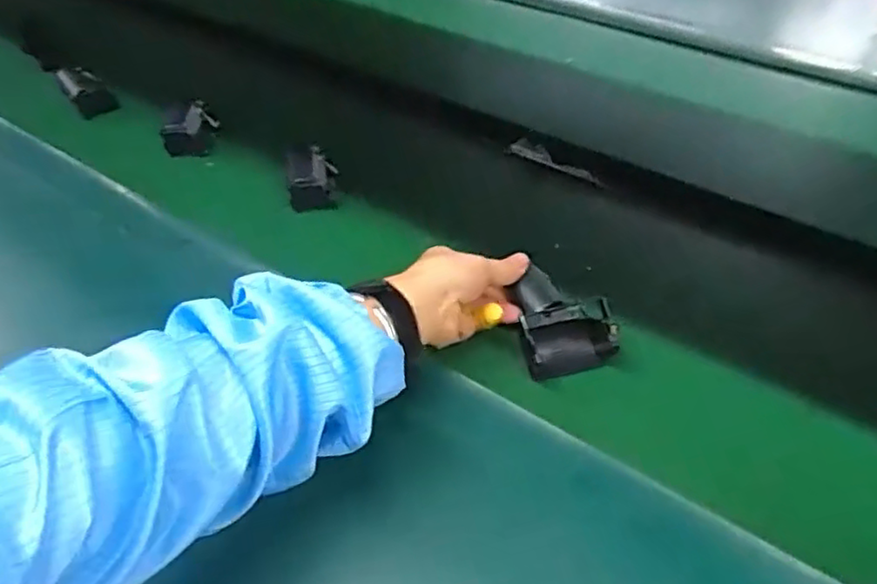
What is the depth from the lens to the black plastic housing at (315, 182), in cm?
68.9
